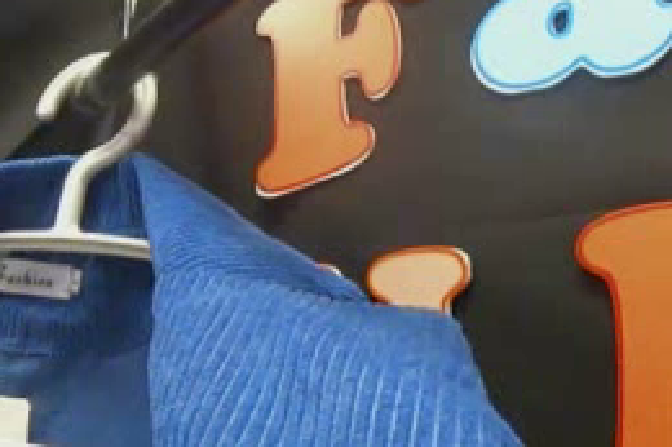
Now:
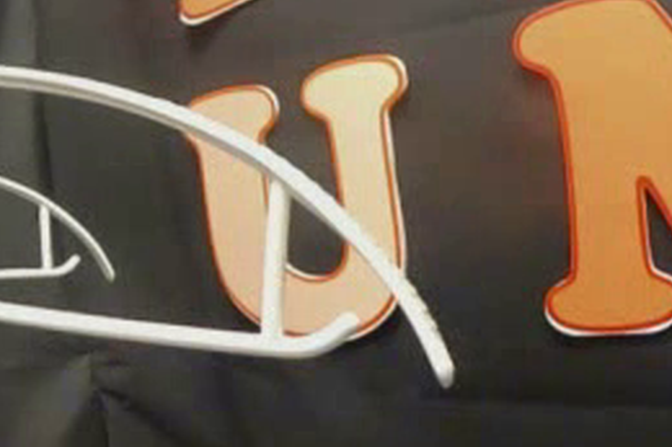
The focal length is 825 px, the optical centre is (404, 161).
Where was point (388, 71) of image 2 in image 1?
[453, 262]
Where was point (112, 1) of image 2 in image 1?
[192, 165]
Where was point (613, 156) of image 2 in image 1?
[664, 358]
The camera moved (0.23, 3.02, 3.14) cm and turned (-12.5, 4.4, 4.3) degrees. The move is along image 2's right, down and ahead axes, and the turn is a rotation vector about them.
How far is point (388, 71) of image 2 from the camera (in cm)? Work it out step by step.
Match in image 1: (453, 262)
Lens distortion: too large to triangulate
Depth ≈ 85.9 cm
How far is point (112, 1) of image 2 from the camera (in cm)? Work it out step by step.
Match in image 1: (192, 165)
Lens distortion: too large to triangulate
Depth ≈ 111.8 cm
